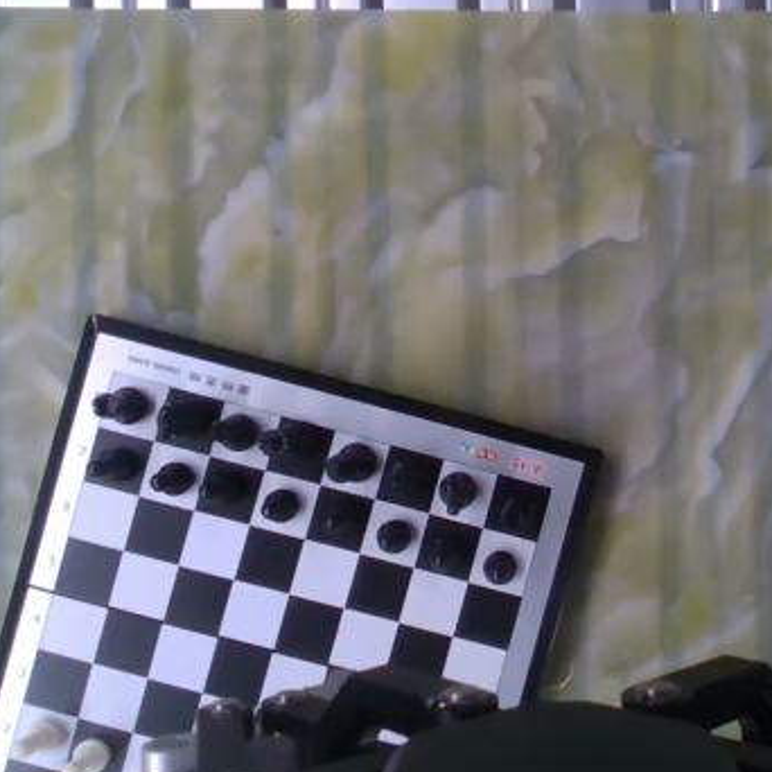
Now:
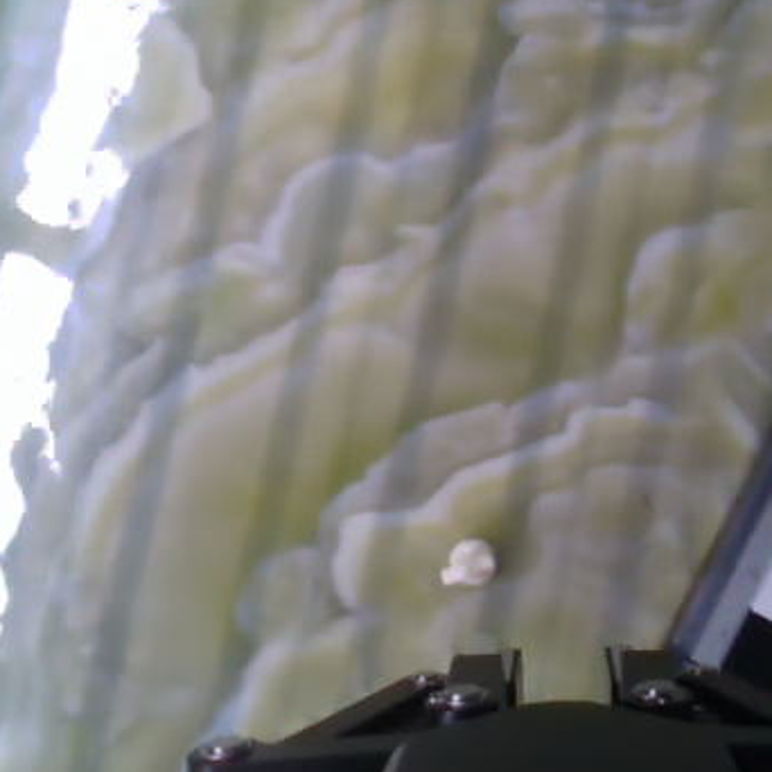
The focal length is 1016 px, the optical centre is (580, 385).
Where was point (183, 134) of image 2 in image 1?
out of view
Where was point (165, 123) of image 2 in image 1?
out of view
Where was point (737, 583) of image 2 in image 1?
[54, 517]
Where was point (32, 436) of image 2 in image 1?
out of view
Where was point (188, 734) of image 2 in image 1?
out of view
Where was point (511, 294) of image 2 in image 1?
out of view
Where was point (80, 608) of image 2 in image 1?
out of view
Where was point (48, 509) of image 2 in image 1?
out of view
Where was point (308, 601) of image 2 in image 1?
out of view
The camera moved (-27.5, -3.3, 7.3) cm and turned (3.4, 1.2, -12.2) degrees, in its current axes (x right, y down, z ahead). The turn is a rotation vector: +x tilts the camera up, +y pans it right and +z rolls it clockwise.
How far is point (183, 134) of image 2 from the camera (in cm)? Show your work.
Same point in image 1: out of view, so can't triangulate
Estimated depth ≈ 33.9 cm
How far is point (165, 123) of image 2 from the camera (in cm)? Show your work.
Same point in image 1: out of view, so can't triangulate
Estimated depth ≈ 33.9 cm
